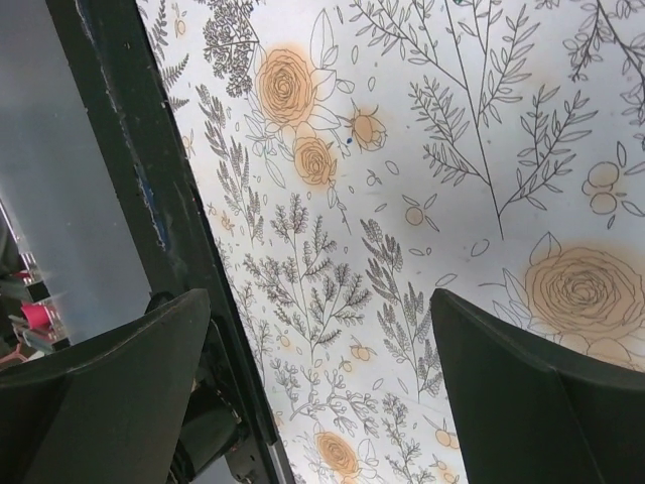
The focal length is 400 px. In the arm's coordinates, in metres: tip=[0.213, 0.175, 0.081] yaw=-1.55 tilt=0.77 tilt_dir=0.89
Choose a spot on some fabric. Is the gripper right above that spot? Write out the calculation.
Fabric: at (388, 151)
Going straight down, the gripper lands at: (402, 240)
Gap right in the picture: about -0.010 m
Gap up in the picture: about 0.043 m
Picture right, in the arm's axes = (cos(yaw), sin(yaw)) = (cos(-1.55), sin(-1.55)) = (0.021, -1.000)
Picture up, in the arm's axes = (-sin(yaw), cos(yaw)) = (1.000, 0.021)
Move = gap right * picture right + gap up * picture up = -0.010 * (0.021, -1.000) + 0.043 * (1.000, 0.021) = (0.043, 0.011) m
Target = tip + move = (0.213, 0.175) + (0.043, 0.011) = (0.256, 0.186) m
Distance to move = sqrt(0.043^2 + 0.011^2) = 0.044 m
Lined up (within 0.02 m)? 0.044 >= 0.02, so no
